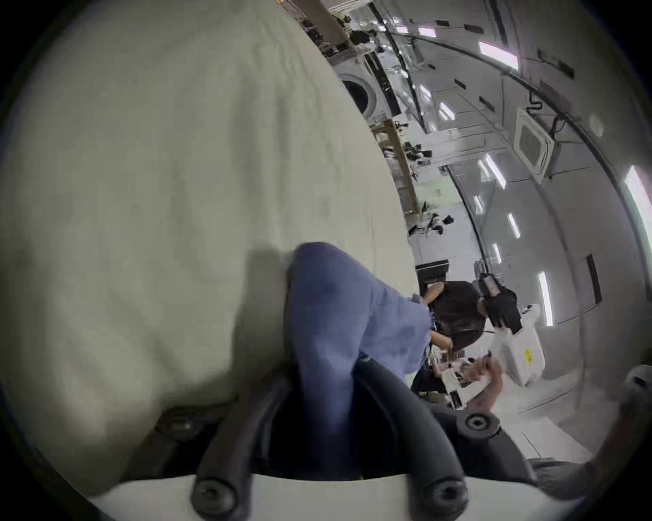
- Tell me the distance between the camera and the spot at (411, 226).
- Approximately 14.0 feet
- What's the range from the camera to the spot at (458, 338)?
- Approximately 3.6 feet
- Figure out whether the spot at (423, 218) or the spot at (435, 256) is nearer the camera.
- The spot at (423, 218)
